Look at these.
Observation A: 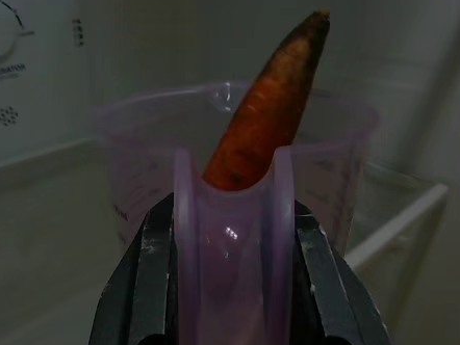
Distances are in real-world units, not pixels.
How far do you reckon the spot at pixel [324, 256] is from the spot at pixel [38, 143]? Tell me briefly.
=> Roughly 38.2 cm in a straight line.
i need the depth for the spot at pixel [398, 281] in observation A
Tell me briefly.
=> Estimated at 39.7 cm.
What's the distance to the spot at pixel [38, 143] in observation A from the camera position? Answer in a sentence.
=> The spot at pixel [38, 143] in observation A sits about 39.7 cm away.
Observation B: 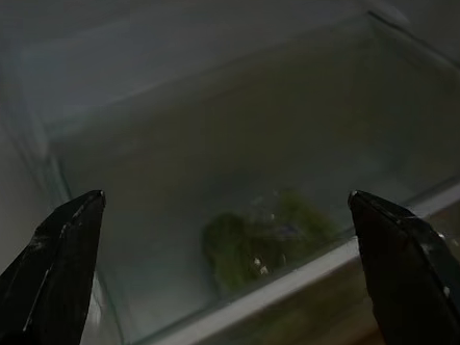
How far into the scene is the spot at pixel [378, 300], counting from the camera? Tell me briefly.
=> Looks like 9.8 cm.
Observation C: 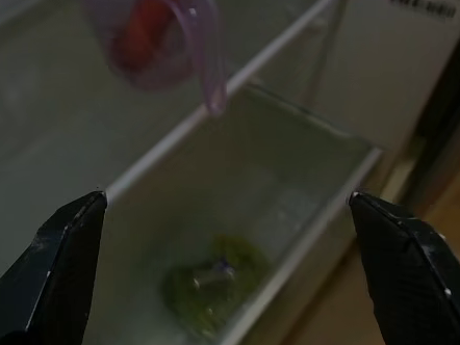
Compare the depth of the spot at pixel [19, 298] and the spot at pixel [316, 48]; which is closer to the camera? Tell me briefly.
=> Closer: the spot at pixel [19, 298]
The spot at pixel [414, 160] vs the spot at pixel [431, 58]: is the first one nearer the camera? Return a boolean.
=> False
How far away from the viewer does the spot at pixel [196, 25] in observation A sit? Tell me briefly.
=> Around 47.3 cm.
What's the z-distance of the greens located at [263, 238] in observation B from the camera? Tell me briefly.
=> Somewhere near 52.0 cm.
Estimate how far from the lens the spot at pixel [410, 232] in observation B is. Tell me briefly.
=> 8.5 cm.
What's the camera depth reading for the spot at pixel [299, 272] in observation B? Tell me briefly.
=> Roughly 31.9 cm from the viewpoint.
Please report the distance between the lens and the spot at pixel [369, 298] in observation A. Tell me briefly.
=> Roughly 7.3 cm.
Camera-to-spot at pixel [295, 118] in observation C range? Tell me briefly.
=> About 66.3 cm.
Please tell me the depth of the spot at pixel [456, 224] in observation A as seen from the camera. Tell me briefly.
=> It's 34.1 cm away.
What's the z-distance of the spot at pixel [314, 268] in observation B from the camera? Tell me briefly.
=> It's 32.0 cm away.
